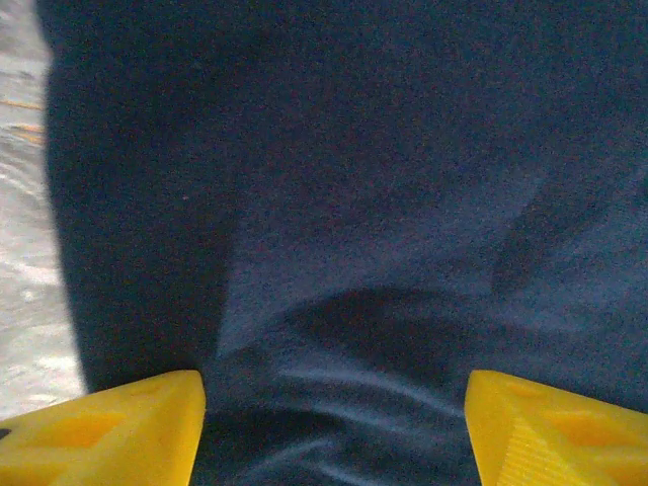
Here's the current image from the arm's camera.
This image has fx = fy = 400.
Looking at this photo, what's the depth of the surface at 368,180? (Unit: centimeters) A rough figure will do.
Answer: Somewhere near 11 centimeters.
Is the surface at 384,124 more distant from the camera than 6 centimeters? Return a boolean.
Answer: True
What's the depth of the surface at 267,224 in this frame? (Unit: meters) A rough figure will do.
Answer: I'd say 0.11 meters.
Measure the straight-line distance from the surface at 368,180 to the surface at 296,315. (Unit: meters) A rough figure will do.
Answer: About 0.04 meters.
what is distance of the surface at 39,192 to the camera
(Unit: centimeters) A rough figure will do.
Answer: Approximately 9 centimeters.
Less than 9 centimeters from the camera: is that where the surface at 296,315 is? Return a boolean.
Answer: False
